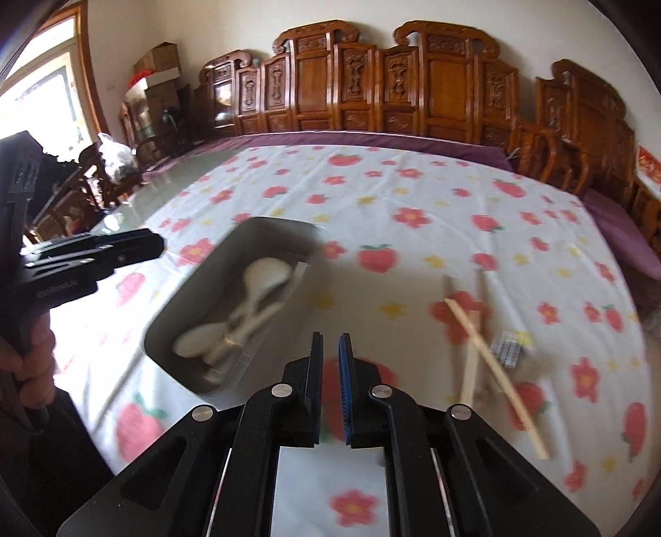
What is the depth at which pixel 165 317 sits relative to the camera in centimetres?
21.9

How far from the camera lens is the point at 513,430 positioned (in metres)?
0.148

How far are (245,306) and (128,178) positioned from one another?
1830 mm

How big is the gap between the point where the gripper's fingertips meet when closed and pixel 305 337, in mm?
119

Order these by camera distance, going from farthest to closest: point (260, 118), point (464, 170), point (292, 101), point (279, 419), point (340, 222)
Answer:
point (260, 118) → point (292, 101) → point (464, 170) → point (340, 222) → point (279, 419)

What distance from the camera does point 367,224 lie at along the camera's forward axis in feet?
1.186

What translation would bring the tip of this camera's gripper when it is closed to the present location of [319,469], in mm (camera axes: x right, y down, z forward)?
(-9, 111, 27)

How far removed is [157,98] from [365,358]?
215.1 centimetres

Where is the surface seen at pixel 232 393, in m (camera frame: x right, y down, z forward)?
(-0.070, 0.083, 0.163)

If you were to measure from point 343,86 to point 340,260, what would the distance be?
1.211m

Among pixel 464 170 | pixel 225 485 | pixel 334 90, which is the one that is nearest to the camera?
pixel 225 485

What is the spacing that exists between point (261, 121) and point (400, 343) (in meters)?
1.587

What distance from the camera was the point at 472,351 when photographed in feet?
0.690

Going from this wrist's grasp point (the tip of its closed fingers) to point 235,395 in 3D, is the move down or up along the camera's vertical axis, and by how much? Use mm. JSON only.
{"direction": "down", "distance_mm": 51}

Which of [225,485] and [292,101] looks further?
[292,101]

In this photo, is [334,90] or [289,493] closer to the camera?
[289,493]

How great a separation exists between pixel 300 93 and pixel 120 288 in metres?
1.343

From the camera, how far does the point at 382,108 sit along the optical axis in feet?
3.391

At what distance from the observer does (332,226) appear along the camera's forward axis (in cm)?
36.5

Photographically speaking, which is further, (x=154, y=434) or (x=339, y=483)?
(x=154, y=434)

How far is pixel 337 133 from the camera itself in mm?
1120

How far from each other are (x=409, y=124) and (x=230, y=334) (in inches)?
48.24

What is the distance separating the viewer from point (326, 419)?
0.612ft

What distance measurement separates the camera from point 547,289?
0.791 feet

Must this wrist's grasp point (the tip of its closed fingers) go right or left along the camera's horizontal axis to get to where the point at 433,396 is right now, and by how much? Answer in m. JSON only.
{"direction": "right", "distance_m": 0.088}

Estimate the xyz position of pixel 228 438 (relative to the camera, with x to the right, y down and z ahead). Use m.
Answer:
(-0.032, 0.050, 0.064)

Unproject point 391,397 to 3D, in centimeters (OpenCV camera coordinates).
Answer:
(2.0, 3.8, 7.4)
